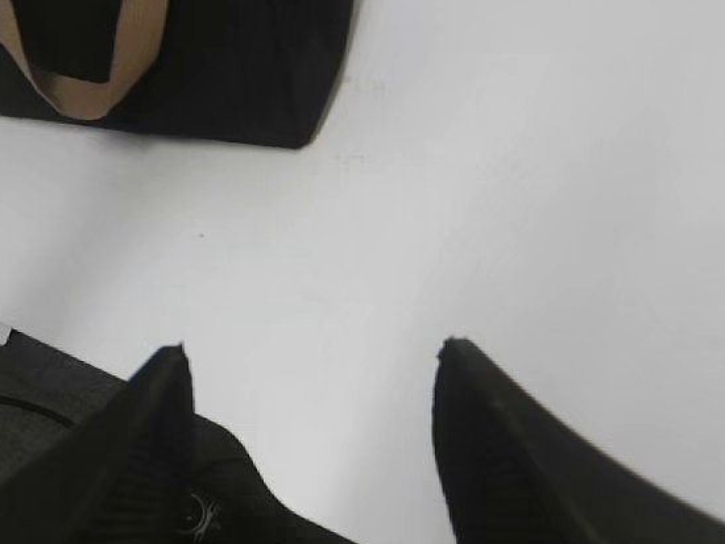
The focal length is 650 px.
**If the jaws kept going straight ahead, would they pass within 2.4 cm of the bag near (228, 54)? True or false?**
false

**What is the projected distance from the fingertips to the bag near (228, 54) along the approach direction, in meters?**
around 0.265 m

